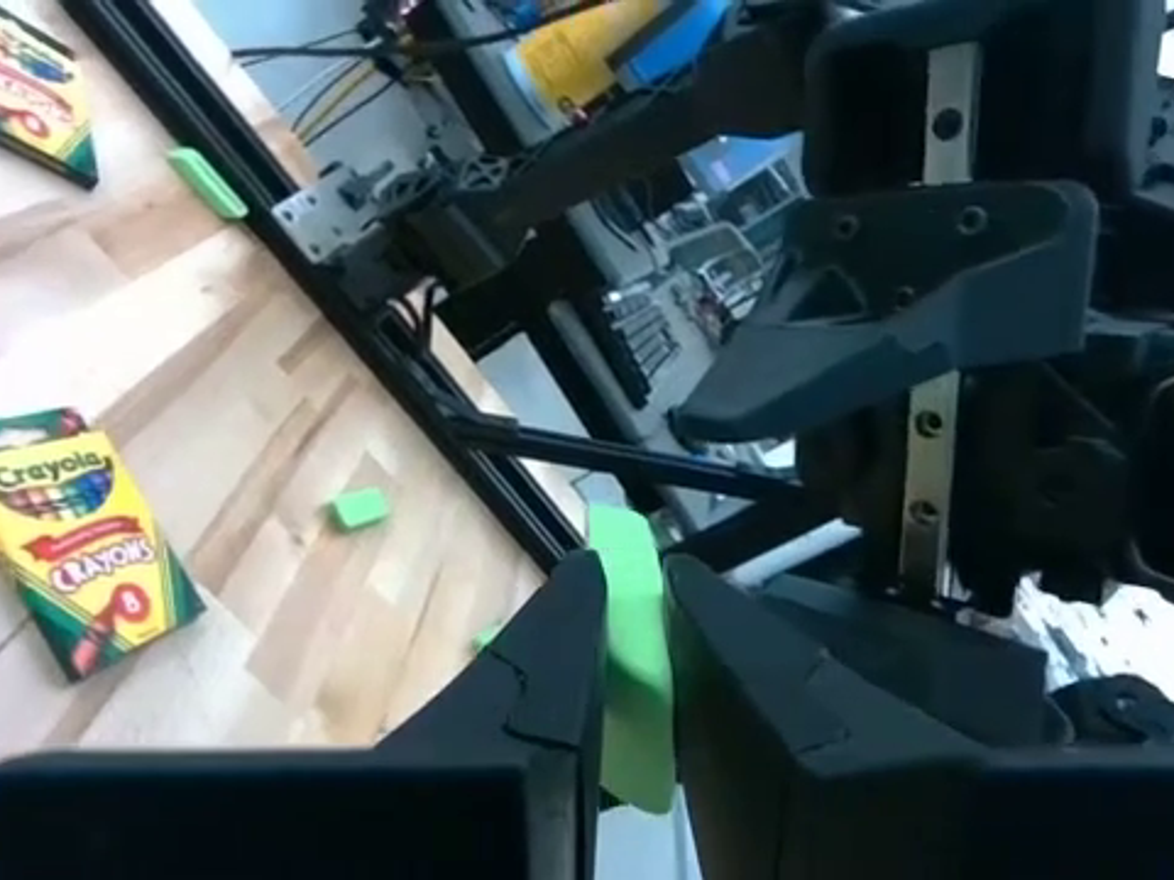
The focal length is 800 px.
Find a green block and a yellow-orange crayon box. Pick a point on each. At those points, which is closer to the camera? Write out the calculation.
Green block: pixel (194, 169), depth ≈ 53.9 cm
Yellow-orange crayon box: pixel (47, 492), depth ≈ 32.7 cm
Depths: 32.7 < 53.9
Answer: yellow-orange crayon box
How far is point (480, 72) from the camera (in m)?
0.923
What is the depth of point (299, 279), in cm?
60.0
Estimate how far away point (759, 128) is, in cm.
47.2
